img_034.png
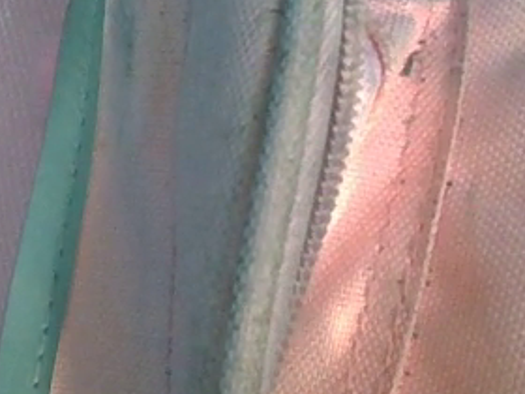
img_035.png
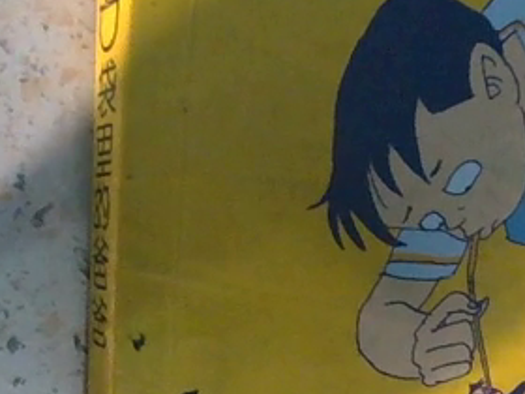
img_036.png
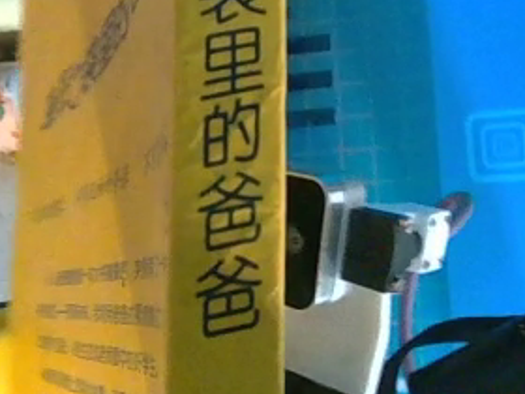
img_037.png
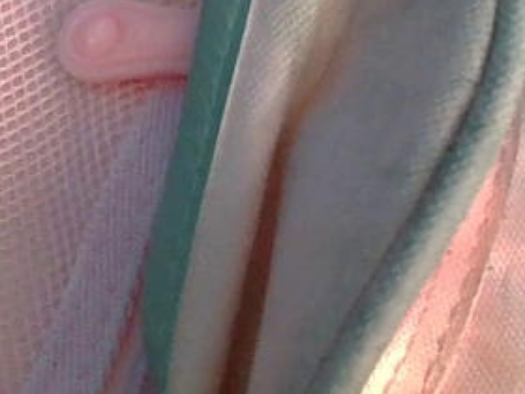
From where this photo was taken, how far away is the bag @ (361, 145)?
It's about 91 millimeters away.
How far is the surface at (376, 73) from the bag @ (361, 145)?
They're about 11 millimeters apart.
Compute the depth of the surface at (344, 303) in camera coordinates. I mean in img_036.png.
Maybe 232 millimeters.
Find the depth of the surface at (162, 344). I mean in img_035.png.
The depth is 91 millimeters.
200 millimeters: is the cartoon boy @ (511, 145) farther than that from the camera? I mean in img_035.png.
no
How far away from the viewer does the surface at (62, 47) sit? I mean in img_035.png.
About 89 millimeters from the camera.
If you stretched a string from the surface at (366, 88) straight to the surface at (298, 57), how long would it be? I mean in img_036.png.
roughly 85 millimeters
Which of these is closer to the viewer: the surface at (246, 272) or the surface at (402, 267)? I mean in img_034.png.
Closer: the surface at (246, 272)
